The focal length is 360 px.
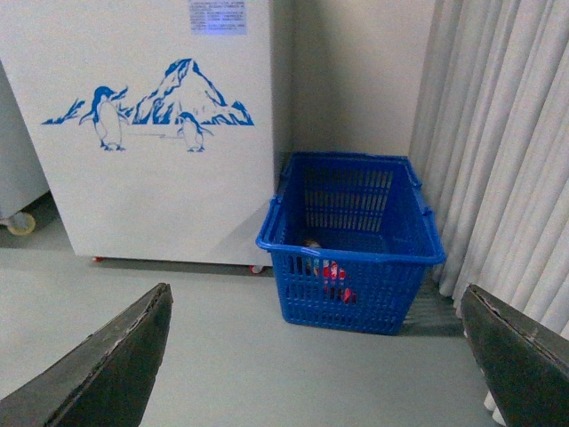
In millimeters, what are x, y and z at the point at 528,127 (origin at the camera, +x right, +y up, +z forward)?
(367, 136, 527)

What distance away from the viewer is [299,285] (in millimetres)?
733

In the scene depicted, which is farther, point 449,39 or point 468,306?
point 449,39

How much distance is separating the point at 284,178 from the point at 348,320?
0.35m

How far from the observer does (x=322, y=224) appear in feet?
3.51

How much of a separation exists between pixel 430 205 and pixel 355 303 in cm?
35.3

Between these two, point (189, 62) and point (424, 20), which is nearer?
point (189, 62)

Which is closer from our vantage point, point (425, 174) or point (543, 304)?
point (543, 304)

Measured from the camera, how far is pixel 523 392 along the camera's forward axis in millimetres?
79

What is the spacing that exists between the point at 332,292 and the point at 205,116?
1.423 feet

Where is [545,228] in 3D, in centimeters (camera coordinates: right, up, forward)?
(37.3, -1.5, 50.2)

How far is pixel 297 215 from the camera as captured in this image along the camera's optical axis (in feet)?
3.11

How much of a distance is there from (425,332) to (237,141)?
22.73 inches

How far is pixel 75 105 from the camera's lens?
2.220ft

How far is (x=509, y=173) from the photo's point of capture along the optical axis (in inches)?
22.58

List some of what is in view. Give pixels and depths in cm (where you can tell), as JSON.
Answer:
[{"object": "red drink", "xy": [333, 277], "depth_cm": 71.2}, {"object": "blue plastic basket", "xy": [355, 240]}]

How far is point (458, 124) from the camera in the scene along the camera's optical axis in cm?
78.0

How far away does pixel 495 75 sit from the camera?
605 millimetres
